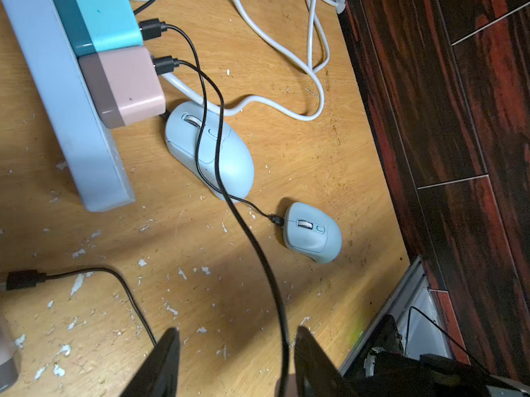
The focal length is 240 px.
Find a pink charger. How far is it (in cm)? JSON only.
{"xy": [121, 79], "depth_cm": 15.8}
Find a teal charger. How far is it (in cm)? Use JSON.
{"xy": [94, 10], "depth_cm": 15.4}
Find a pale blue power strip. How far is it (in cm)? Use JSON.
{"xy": [85, 139], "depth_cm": 14.9}
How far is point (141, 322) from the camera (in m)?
0.194
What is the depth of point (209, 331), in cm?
22.7
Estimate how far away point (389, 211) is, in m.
0.504
